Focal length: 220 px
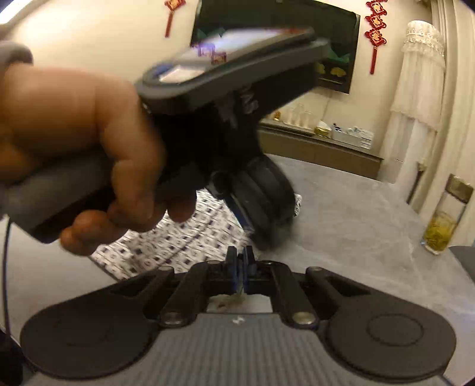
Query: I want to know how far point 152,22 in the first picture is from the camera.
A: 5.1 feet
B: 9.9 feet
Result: A
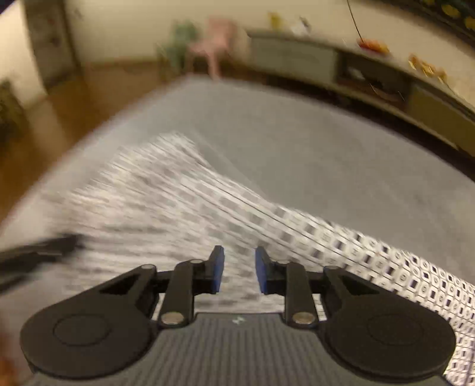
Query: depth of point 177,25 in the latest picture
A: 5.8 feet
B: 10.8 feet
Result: A
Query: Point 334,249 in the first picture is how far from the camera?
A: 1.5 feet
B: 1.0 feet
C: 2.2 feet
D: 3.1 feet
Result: B
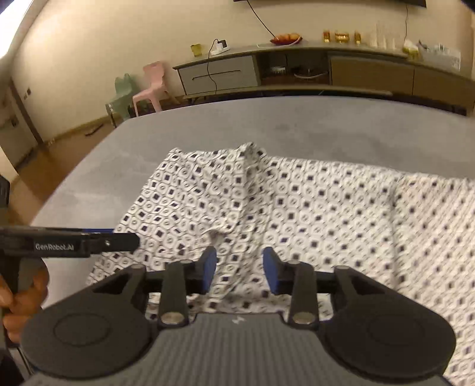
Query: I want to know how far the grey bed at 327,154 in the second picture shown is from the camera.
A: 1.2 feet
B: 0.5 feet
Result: A
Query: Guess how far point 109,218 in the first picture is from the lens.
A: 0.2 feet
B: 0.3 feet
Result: B
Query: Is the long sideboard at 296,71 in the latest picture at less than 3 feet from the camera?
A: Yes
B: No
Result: B
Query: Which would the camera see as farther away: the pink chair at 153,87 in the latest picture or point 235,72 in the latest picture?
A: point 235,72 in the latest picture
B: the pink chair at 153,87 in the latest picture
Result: B
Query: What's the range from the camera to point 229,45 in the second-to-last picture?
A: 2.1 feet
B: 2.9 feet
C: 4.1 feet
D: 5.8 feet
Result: D
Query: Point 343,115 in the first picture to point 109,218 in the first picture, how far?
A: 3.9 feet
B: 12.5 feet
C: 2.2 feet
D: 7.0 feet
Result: D
